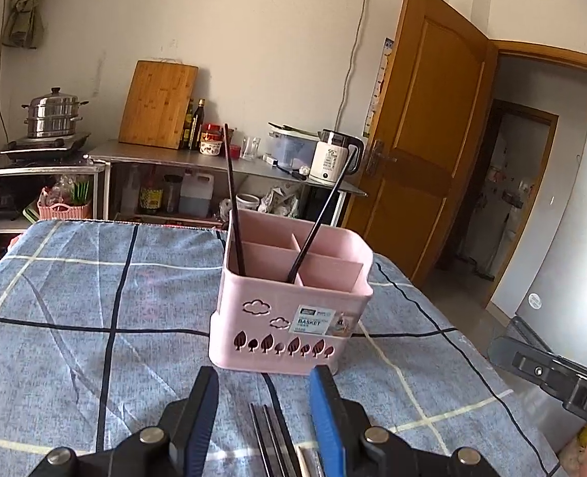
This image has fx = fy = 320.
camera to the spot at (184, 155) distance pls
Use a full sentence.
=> The camera's distance to the spot at (184, 155) comes out to 1299 millimetres.
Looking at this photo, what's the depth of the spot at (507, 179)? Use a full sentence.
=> In camera coordinates, the spot at (507, 179) has a depth of 3252 millimetres.
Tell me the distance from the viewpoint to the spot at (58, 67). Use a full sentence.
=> The distance from the camera to the spot at (58, 67) is 1088 millimetres.
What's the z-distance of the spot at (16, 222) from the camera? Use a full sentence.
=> The camera's distance to the spot at (16, 222) comes out to 952 millimetres.
